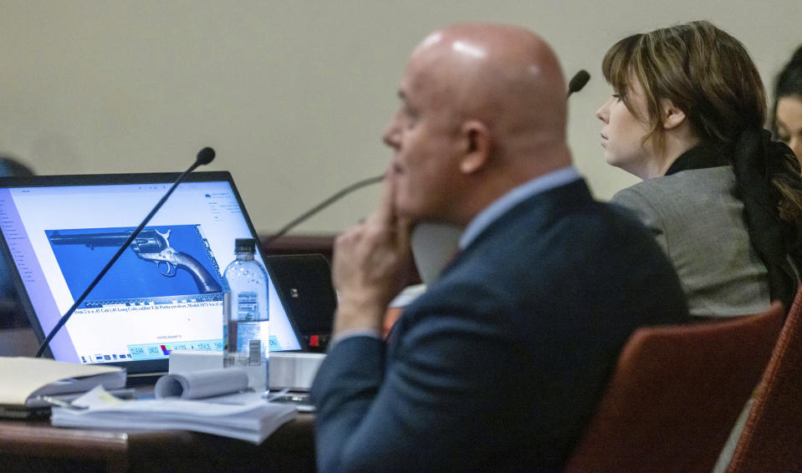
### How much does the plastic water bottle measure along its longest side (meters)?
0.19

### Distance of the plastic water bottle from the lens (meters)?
1.96

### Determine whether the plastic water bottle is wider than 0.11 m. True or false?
false

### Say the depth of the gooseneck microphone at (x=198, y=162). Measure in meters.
2.06

